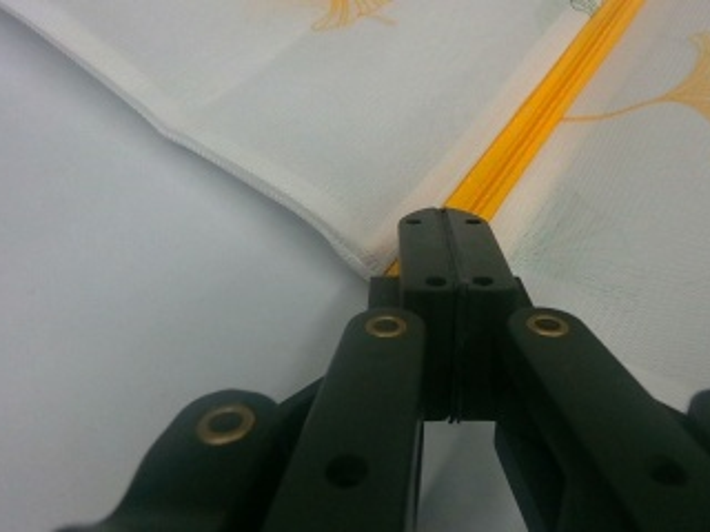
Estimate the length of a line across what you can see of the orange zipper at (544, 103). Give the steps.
Actual span ≈ 1.2 cm
Edges: (531, 93), (563, 117)
Span in pixels = √((563 − 531)² + (117 − 93)²) = 40 px
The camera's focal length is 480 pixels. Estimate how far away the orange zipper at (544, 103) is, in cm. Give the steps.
Depth = focal length × actual span / span in pixels = 480 × 1.2 / 40 = 14.4 cm
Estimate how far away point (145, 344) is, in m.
0.10
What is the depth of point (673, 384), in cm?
10.8
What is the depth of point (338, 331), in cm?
10.7
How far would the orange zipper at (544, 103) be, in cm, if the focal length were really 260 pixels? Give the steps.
Depth = focal length × actual span / span in pixels = 260 × 1.2 / 40 = 7.8 cm
